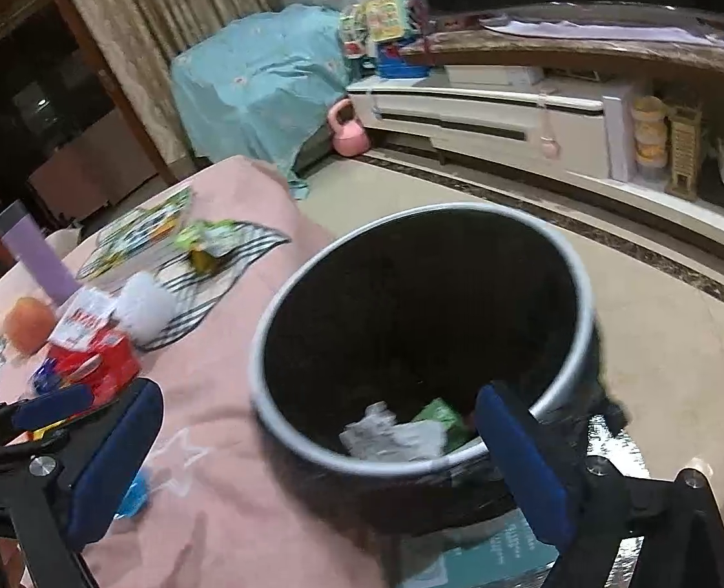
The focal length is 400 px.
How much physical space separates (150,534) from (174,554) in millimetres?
26

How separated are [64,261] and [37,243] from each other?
283 millimetres

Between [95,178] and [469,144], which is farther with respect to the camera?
[95,178]

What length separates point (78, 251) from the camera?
0.721 meters

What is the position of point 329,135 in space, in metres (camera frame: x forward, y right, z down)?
(1.722, -0.138, -0.728)

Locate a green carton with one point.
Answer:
[438, 417]

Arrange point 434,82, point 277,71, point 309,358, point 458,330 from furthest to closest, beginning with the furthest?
point 277,71 > point 434,82 > point 458,330 > point 309,358

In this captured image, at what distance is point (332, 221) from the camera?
1.406m

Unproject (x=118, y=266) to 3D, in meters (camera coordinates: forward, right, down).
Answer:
(0.464, -0.327, -0.034)

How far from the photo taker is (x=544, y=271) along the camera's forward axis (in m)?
0.233

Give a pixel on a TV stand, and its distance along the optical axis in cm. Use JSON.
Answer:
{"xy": [502, 111], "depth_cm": 96.1}

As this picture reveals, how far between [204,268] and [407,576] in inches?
14.56

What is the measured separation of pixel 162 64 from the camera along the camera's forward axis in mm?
1911

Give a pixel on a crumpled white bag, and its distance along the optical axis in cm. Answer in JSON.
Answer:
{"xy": [393, 434], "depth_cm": 27.1}

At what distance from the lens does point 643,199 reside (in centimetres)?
74.5

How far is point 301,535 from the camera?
0.176 m

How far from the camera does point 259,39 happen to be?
5.303 feet

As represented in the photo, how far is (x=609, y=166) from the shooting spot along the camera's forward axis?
2.630ft

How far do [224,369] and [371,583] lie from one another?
181 millimetres
